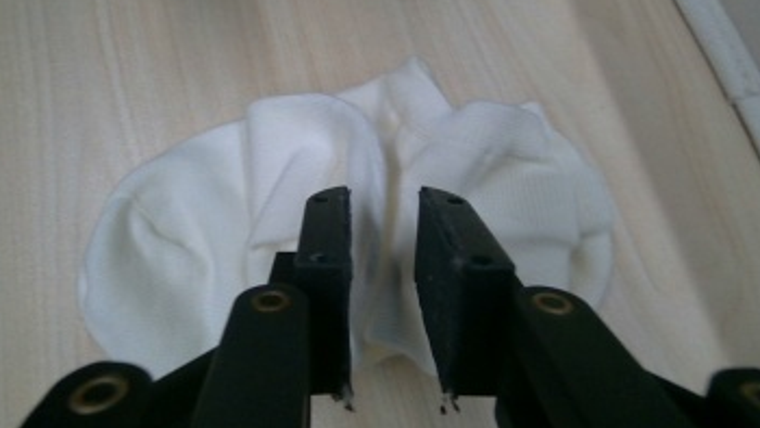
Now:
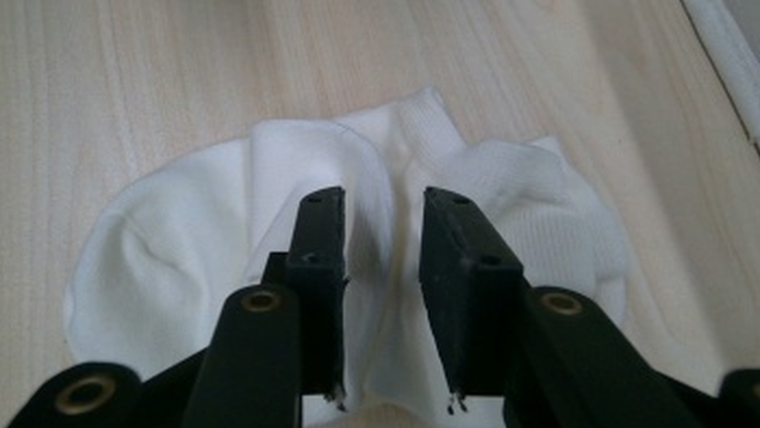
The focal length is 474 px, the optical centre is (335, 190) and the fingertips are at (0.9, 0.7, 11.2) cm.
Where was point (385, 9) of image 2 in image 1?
out of view
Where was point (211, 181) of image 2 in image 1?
[211, 161]
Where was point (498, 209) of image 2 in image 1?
[485, 167]
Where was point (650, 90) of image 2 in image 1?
[630, 56]
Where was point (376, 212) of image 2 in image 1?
[367, 180]
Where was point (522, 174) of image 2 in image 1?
[507, 134]
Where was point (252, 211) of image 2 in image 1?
[252, 185]
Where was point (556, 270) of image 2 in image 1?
[542, 225]
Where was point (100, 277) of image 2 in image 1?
[111, 255]
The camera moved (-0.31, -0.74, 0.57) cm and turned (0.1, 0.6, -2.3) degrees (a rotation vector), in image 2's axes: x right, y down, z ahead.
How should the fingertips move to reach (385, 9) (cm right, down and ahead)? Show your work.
Same point in image 1: out of view, so can't triangulate
Estimated depth ≈ 16.8 cm
Right of the camera = (x - centre x) * depth / focal length = (385 - 335) * 16.8 / 474 = 1.8 cm
Down from the camera = (y - centre y) * depth / focal length = (9 - 190) * 16.8 / 474 = -6.4 cm
From the fingertips = (right, down, depth) - fingertips = (1.8, -6.4, 16.8) - (0.9, 0.7, 11.2) = (0.9, -7.1, 5.6) cm
Between the fingers? no
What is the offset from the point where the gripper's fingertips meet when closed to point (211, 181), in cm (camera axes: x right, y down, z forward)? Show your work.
Same point in image 1: (211, 161)
Lens distortion: small
Corrected for the turn = (211, 161) rotated by (-0.1, -0.6, 2.3) degrees = (207, 157)
Disparity in y = 157 - 181 = -24 px
Pixels from centre = 157 - 190 = -33 px
Depth = (focal length * move down - pixels from centre * move ahead) / disparity = (474 * (-0.74) - (-33) * 0.57) / (-24) = (-350.76 - (-18.81)) / (-24) = -331.95 / (-24) = 13.8 cm
Right of the camera = (x - centre x) * depth / focal length = (211 - 335) * 13.8 / 474 = -3.6 cm
Down from the camera = (y - centre y) * depth / focal length = (181 - 190) * 13.8 / 474 = -0.3 cm
From the fingertips = (right, down, depth) - fingertips = (-3.6, -0.3, 13.8) - (0.9, 0.7, 11.2) = (-4.5, -1.0, 2.6) cm
Between the fingers? no
